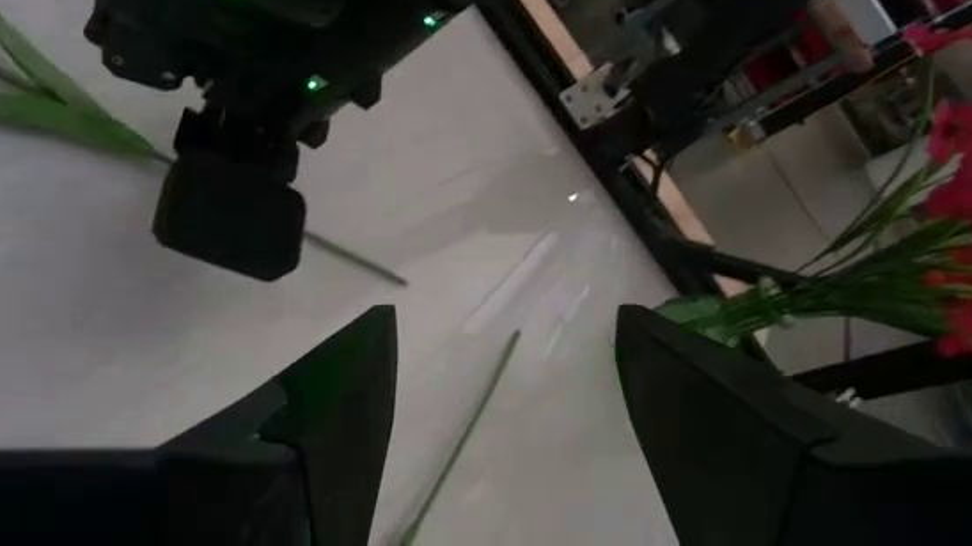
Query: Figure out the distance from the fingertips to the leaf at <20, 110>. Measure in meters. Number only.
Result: 0.308
